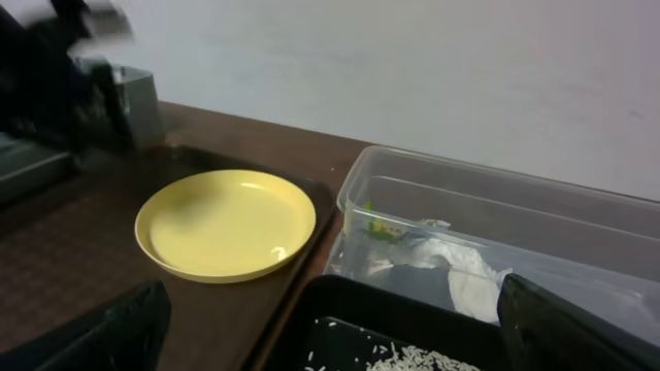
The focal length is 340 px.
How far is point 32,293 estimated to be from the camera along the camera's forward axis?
27.9cm

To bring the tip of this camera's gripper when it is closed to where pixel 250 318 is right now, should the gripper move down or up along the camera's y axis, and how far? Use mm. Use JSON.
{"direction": "down", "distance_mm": 77}

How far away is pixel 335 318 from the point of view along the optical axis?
0.284 m

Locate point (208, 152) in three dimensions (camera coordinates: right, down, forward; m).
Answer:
(-0.179, -0.049, 0.505)

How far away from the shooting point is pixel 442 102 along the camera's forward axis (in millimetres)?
550

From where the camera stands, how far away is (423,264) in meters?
0.289

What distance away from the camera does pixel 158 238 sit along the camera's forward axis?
13.47 inches

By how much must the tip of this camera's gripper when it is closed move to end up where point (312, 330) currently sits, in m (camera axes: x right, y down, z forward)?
(-0.011, 0.085, 0.179)

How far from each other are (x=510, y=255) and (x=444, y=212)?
94mm

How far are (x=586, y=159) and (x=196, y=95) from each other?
0.709 metres

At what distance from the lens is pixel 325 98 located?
60.4 cm

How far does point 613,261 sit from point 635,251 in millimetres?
21

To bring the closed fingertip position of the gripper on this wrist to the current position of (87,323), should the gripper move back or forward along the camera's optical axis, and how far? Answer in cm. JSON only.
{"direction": "back", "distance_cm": 2.5}

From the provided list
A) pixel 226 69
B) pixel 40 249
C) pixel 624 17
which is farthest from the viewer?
pixel 226 69

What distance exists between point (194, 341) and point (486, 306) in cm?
23.9

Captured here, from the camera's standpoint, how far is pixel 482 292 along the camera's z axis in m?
0.287

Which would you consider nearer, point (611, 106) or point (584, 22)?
point (584, 22)

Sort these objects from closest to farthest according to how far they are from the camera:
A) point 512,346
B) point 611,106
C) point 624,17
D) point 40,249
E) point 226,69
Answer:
point 512,346
point 40,249
point 624,17
point 611,106
point 226,69

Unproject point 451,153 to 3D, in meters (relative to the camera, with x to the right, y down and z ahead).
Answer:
(0.218, -0.055, 0.586)

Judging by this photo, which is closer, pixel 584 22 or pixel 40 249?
pixel 40 249

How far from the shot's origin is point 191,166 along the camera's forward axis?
0.478 m

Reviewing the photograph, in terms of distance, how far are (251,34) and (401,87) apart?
10.99 inches

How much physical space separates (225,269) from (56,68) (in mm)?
208

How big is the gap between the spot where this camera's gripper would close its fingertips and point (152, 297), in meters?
0.048

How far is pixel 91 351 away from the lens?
0.227ft

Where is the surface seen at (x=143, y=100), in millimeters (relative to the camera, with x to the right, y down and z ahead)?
(-282, -129, 511)

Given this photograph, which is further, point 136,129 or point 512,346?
point 136,129
